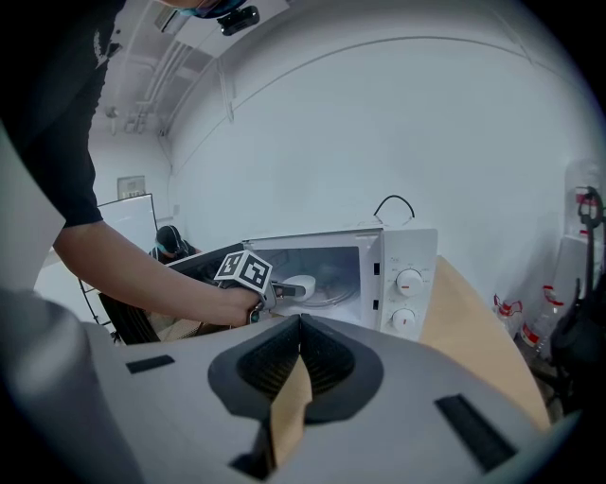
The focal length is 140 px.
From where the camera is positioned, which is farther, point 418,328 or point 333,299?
point 333,299

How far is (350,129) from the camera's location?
0.614 metres

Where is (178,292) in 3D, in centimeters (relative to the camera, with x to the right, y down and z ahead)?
(-18.2, 7.4, 16.2)

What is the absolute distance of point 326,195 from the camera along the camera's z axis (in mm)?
770

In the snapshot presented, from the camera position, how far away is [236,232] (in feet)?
3.891

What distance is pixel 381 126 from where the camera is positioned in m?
0.547

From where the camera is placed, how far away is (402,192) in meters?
0.595

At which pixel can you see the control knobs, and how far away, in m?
(409, 281), 0.168 m

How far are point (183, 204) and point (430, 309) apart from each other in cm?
248.0

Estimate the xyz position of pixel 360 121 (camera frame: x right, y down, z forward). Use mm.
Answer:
(292, -624, 581)

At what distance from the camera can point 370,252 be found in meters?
0.229

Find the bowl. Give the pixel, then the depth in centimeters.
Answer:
(310, 285), 37.7 centimeters

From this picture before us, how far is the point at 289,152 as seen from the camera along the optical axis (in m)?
0.794

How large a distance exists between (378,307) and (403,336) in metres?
0.075

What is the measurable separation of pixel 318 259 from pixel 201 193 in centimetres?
151.0

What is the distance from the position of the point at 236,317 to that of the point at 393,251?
27.6 cm

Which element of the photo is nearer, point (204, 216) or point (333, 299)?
point (333, 299)

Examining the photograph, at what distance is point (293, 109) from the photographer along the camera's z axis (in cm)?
70.3

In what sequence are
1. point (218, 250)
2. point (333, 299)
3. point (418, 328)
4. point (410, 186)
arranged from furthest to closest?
point (410, 186)
point (333, 299)
point (218, 250)
point (418, 328)
